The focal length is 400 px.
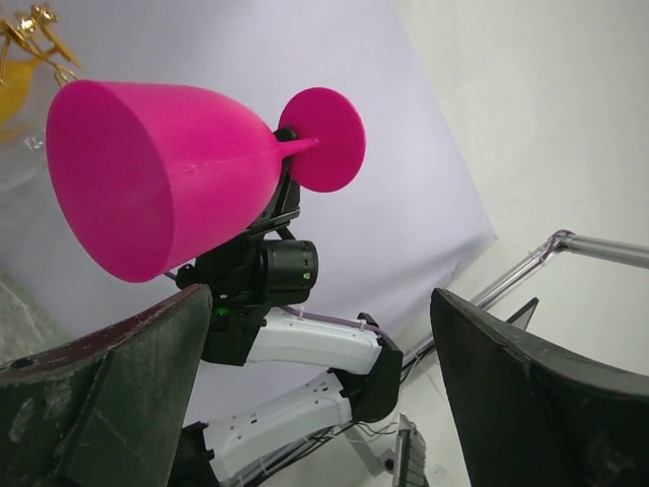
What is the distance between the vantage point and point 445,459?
106.3 centimetres

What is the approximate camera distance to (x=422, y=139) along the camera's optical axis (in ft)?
2.908

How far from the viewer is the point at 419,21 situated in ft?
2.812

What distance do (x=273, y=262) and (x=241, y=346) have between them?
9.7cm

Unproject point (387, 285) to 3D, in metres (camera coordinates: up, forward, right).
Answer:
(-0.092, 0.936, 0.151)

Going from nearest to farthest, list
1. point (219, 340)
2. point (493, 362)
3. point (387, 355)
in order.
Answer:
point (493, 362), point (219, 340), point (387, 355)

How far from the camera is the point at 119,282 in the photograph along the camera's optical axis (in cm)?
73.2

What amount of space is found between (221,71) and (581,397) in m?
0.770

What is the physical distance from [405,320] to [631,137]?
83.1 centimetres

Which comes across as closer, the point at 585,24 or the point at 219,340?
the point at 219,340

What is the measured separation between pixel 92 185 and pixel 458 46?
95.1 cm

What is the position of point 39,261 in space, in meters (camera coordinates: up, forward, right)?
(-0.026, 0.693, -0.503)

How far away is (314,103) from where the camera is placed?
0.273 meters

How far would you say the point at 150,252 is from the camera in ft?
0.493

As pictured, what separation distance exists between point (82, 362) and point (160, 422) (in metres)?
0.041

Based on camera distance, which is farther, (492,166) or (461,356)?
(492,166)

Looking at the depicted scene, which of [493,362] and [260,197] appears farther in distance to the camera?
[260,197]

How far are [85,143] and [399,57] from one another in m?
0.808

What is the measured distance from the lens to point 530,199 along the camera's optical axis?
104.1 cm

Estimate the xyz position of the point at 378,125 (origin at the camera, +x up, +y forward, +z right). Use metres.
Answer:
(0.257, 0.841, 0.117)

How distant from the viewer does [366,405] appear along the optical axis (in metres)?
0.532

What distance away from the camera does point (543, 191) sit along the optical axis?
104.8 cm

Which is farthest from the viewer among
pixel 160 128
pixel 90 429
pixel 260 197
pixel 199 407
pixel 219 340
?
pixel 199 407
